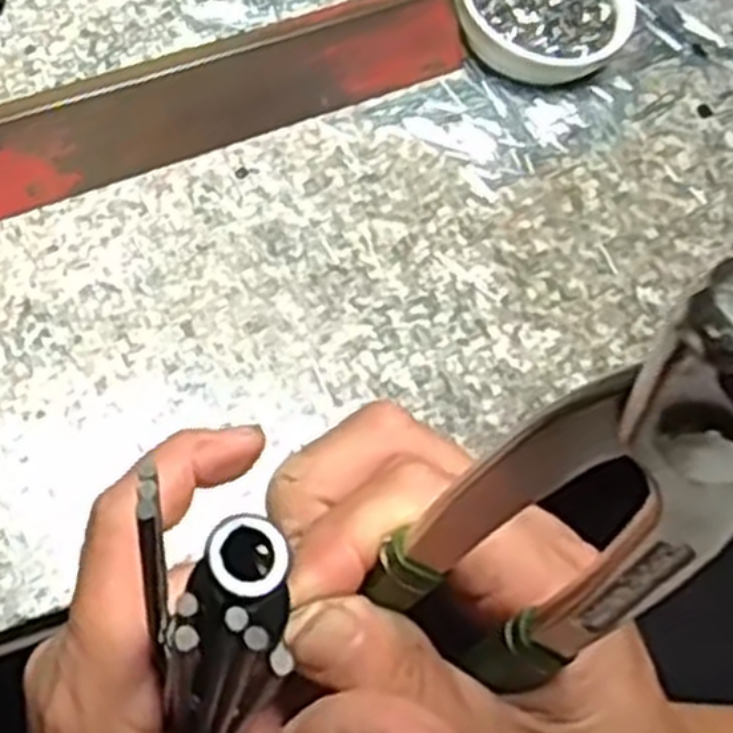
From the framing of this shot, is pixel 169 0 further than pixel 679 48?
No

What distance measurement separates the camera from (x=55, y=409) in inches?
13.43

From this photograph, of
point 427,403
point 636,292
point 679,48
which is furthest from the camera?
point 679,48

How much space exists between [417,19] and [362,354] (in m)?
0.149

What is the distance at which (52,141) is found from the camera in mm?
357

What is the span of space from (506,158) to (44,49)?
0.642 feet

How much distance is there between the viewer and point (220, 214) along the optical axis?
38.4 cm

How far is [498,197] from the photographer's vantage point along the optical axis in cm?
41.7

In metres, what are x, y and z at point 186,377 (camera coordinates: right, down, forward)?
(-0.062, 0.004, 0.357)

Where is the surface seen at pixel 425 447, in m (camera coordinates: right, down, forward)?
(0.012, 0.017, 0.243)

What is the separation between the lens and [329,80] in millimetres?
409

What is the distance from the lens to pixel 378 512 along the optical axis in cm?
22.7

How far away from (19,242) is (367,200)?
136mm

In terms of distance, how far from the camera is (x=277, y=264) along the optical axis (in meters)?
0.381

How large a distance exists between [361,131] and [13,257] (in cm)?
15.0

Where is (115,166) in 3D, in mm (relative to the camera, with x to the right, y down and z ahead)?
(-94, -74, 372)

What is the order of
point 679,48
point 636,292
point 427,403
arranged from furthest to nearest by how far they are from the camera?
point 679,48
point 636,292
point 427,403

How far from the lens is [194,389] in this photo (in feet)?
1.169

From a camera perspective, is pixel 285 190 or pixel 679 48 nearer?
pixel 285 190

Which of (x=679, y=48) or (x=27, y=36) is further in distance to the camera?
(x=679, y=48)

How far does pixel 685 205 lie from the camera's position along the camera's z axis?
437 mm

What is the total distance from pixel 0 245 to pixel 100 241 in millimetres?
37
